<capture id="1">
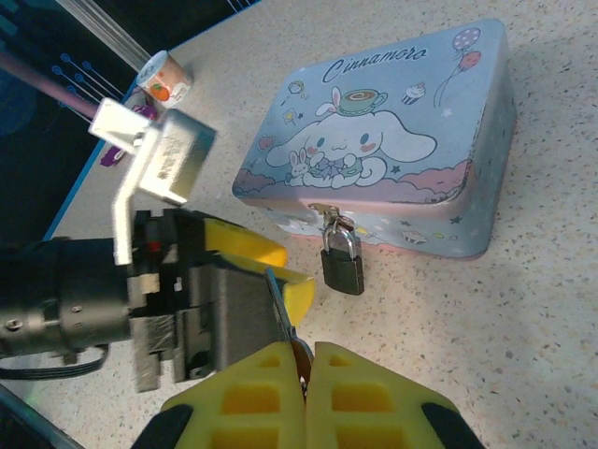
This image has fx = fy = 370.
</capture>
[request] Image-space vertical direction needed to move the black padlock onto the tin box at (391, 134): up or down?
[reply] up
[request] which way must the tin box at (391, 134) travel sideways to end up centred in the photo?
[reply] left
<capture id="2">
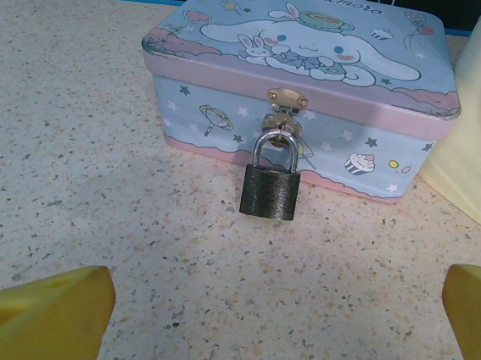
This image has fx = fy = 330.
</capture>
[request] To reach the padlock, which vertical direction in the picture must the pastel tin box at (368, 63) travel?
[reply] down
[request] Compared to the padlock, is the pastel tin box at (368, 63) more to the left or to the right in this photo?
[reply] right
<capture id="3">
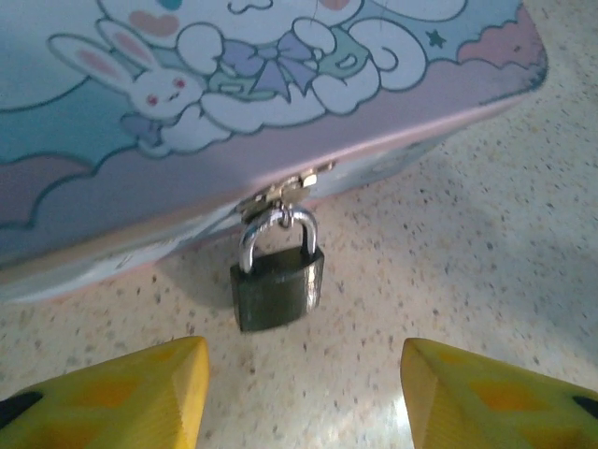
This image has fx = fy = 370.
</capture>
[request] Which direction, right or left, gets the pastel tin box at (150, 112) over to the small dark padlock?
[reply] right
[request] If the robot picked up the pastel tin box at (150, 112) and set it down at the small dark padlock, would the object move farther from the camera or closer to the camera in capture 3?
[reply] farther
